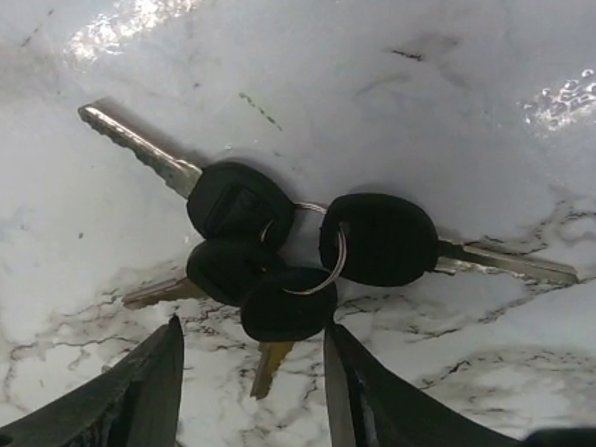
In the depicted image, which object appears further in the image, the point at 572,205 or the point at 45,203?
the point at 45,203

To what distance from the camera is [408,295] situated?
0.15 metres

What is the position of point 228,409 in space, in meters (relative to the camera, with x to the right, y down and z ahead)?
(-0.025, 0.067, 0.194)

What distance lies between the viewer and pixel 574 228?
13.2 cm

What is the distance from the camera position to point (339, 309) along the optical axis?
6.33 inches

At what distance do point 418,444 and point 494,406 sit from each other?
0.352 feet

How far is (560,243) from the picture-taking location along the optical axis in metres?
0.14

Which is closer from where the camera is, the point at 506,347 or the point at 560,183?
the point at 560,183

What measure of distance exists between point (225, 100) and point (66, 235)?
0.07 meters

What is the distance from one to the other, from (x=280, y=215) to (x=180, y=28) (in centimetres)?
5.1

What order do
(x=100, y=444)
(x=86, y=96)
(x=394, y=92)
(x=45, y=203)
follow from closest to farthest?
(x=100, y=444), (x=394, y=92), (x=86, y=96), (x=45, y=203)

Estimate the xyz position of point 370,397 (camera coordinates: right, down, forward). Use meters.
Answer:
(0.012, 0.029, 0.092)

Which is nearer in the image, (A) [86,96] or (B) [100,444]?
(B) [100,444]

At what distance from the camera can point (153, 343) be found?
12.6 cm

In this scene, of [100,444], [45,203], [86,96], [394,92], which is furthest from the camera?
[45,203]

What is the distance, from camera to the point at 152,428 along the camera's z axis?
0.354 feet

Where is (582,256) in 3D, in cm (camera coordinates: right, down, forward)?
(6.9, 0.8, 13.5)

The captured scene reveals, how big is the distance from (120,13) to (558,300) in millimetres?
130

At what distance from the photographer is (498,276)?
14.3cm

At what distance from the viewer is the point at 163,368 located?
0.394 ft

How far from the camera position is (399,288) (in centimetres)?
15.2

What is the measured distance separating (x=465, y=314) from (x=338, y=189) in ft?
0.16

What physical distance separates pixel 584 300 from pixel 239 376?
10.7cm
